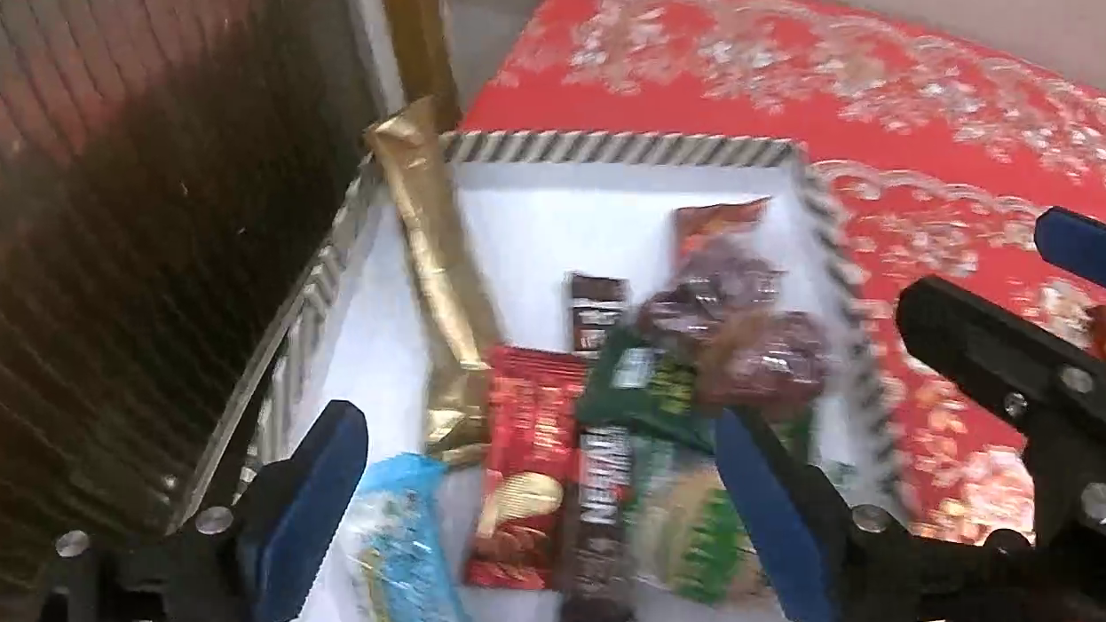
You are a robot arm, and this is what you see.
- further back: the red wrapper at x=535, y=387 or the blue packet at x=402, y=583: The red wrapper.
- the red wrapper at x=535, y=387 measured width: 30 millimetres.
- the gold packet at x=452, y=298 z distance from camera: 205 millimetres.
